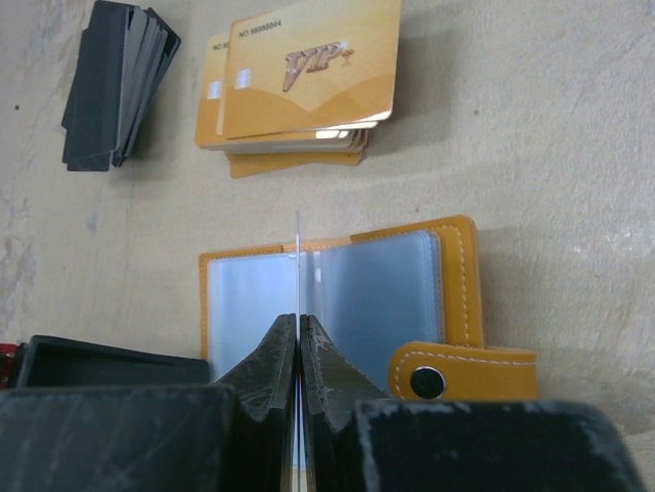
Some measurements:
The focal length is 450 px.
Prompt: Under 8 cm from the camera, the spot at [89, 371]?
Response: no

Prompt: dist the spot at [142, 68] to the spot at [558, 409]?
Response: 30.4 cm

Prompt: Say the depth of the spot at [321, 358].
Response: Depth: 10.1 cm.

